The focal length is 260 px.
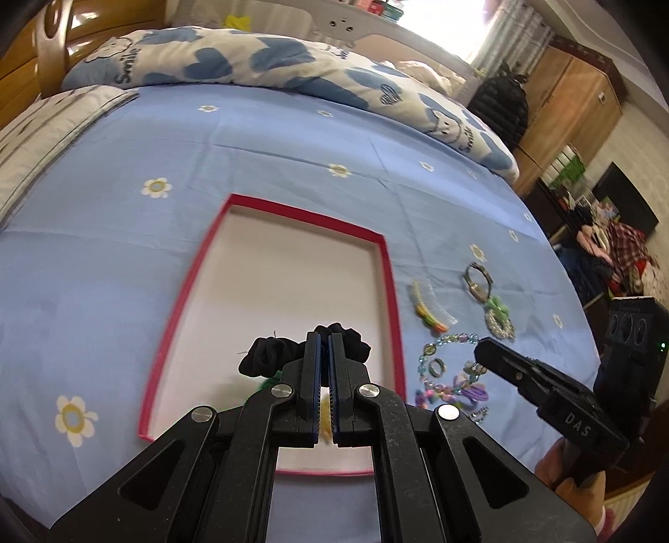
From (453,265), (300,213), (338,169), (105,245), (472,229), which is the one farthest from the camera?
(472,229)

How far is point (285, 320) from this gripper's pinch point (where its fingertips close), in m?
0.12

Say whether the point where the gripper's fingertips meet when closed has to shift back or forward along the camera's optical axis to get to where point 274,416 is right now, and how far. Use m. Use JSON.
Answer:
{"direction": "back", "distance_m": 0.060}

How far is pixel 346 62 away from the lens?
682 mm

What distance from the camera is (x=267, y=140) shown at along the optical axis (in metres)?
0.44

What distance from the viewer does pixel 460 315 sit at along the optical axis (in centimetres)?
34.2

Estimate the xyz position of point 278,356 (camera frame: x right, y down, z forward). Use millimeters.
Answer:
(-24, 44, 135)

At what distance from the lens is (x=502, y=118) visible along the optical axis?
1.51 m

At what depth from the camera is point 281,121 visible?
51.1 centimetres

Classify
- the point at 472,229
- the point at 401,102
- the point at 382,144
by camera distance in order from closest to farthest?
1. the point at 472,229
2. the point at 382,144
3. the point at 401,102

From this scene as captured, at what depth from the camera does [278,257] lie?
29.3cm

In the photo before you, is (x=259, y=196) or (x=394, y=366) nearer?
(x=394, y=366)

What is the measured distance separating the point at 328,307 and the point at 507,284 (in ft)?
1.39

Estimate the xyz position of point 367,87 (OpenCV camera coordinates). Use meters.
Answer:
(0.146, -0.615, 0.671)

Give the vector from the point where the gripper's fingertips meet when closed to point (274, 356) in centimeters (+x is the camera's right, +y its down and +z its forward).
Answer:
(-2.6, 1.0, 0.4)

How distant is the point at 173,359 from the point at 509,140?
2610 mm

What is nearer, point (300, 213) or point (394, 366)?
point (394, 366)

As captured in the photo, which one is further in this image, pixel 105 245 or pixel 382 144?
pixel 382 144

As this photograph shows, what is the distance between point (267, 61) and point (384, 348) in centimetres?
81.4

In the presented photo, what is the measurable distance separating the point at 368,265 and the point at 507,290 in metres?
0.34

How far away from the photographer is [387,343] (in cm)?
26.3

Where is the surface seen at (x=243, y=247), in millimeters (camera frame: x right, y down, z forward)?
(-90, -31, 285)

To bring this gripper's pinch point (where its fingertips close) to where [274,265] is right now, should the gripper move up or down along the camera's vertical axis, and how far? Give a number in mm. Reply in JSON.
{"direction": "up", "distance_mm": 46}

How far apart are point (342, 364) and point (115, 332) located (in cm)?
21.4

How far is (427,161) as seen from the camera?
2.194 ft

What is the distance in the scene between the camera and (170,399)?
0.17 meters

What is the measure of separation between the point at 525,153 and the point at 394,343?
2.44 meters
